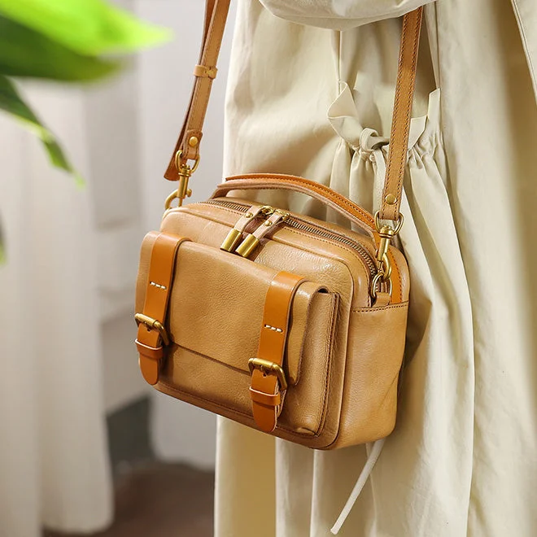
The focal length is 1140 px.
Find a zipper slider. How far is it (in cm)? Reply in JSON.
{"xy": [261, 232], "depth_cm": 95.0}
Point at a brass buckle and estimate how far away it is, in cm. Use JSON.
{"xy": [268, 369], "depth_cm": 89.9}
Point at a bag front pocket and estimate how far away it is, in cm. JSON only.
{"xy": [236, 332], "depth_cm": 93.3}
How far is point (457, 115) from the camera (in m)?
0.929
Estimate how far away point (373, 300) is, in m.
0.906
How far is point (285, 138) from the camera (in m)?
1.018
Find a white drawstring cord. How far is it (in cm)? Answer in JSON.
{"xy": [359, 484], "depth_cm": 96.9}
